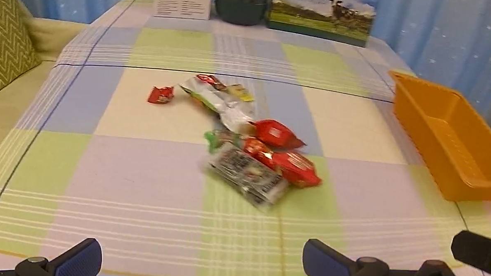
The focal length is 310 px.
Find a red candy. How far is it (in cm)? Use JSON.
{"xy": [269, 131], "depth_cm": 36.0}
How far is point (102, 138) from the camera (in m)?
0.36
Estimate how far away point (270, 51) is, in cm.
57.5
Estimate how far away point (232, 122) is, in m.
0.39
